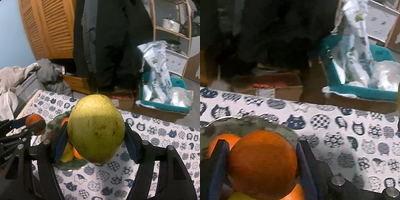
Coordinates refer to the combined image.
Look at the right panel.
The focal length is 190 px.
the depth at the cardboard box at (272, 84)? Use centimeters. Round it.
about 79 cm

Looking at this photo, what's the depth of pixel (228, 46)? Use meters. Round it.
about 0.58 m

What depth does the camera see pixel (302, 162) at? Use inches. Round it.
about 4 in

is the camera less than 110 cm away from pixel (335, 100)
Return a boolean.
true

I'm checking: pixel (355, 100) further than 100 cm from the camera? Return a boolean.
false

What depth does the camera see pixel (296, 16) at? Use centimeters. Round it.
about 59 cm

